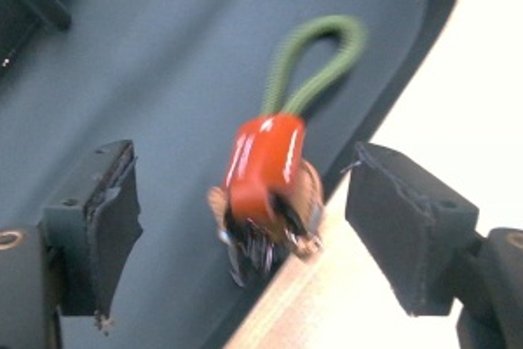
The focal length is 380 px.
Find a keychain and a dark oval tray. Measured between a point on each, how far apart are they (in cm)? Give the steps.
Keychain: pixel (267, 205), depth ≈ 12.2 cm
Dark oval tray: pixel (35, 91), depth ≈ 17.7 cm
Gap in the image plane ≈ 11.3 cm
Depth gap = 17.7 - 12.2 = 5.5 cm
Straight-line distance = sqrt(gap in the image plane^2 + depth gap^2) = sqrt(11.3^2 + 5.5^2) = 12.6 cm
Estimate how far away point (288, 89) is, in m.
0.173
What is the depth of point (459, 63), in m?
0.170
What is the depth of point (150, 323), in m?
0.171
